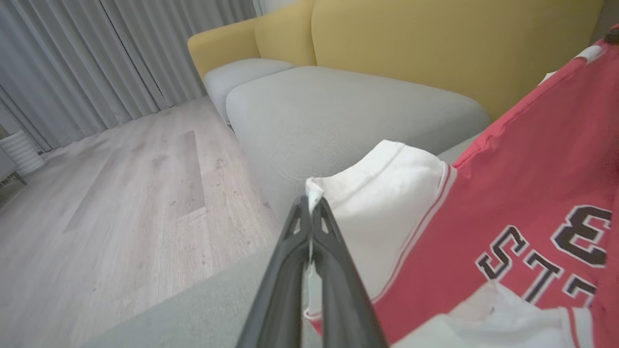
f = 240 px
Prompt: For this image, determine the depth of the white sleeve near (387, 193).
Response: 14.8 cm.

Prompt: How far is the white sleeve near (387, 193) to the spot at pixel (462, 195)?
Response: 8.5 cm.

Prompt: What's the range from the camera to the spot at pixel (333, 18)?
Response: 110.4 cm.

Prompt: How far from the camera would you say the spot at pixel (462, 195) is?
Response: 18.8 cm.

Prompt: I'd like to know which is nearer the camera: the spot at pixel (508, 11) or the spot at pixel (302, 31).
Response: The spot at pixel (508, 11).

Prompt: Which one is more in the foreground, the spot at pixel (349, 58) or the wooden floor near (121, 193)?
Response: The spot at pixel (349, 58).

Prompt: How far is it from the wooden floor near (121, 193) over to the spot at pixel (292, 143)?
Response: 128.9 cm.

